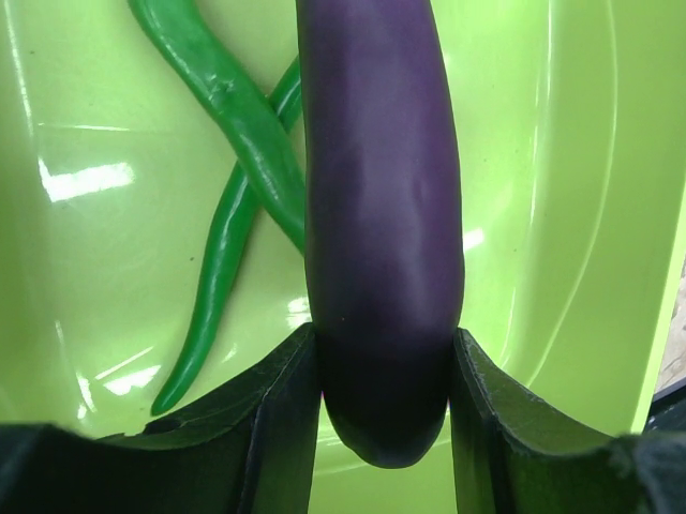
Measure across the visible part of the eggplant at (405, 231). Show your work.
Physical span ≈ 4.2 cm
Endpoints: (306, 235), (461, 230)
Span in pixels = √((461 − 306)² + (235 − 230)²) = 155 px
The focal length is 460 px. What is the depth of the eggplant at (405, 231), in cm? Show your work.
Distance from the camera = focal length × physical span / span in pixels = 460 × 4.2 / 155 = 12.5 cm
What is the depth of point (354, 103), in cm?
11.3
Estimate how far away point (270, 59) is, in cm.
19.6
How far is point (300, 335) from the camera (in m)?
0.129
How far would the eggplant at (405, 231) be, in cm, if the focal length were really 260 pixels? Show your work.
Distance from the camera = focal length × physical span / span in pixels = 260 × 4.2 / 155 = 7.0 cm
